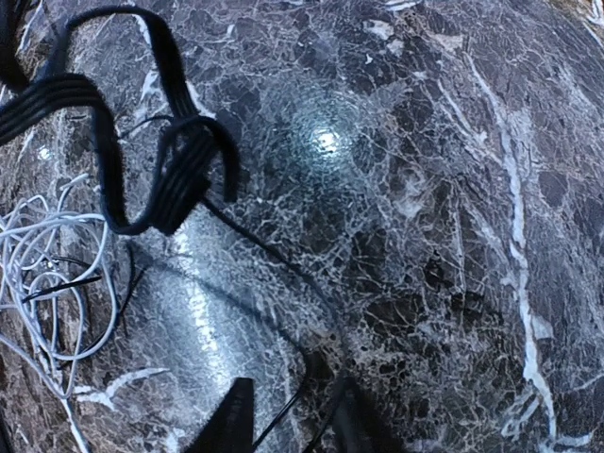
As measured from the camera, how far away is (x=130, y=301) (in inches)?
5.40

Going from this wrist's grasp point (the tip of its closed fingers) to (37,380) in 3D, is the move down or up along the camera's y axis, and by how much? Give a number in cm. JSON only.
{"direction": "down", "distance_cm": 4.4}

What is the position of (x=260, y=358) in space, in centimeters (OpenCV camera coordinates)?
(-1.3, 5.2, 12.0)

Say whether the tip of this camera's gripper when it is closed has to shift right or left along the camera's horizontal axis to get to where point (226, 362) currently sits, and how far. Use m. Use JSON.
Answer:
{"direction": "left", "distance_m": 0.027}

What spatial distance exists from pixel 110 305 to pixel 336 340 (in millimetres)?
109

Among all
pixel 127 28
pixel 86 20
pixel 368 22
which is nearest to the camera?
pixel 368 22

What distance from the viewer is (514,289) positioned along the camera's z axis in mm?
105

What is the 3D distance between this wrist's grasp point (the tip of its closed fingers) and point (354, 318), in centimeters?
3.7

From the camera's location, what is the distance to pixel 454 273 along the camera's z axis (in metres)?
0.111

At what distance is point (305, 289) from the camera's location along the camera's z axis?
122 millimetres

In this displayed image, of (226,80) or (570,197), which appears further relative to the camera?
(226,80)

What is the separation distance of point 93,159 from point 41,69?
0.154 m

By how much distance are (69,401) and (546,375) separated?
0.779ft

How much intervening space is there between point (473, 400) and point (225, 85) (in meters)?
0.180

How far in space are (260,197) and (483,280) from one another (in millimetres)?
96

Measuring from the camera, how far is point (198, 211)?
13.8cm

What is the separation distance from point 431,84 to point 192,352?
158 millimetres

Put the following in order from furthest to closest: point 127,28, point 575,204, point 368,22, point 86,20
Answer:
point 86,20
point 127,28
point 368,22
point 575,204

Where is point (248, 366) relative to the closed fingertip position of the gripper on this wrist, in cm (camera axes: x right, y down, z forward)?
(-1.8, 0.4, 2.7)

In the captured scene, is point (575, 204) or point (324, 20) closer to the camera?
point (575, 204)

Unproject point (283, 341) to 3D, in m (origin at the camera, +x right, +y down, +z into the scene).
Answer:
(-0.004, 0.044, 0.120)

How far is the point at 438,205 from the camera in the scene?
0.385ft

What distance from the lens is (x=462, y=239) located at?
11.3cm

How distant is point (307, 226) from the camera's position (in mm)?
127

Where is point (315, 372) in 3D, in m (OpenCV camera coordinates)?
(0.009, 0.055, 0.115)

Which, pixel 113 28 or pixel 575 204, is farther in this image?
pixel 113 28

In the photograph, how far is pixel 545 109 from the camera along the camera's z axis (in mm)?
113
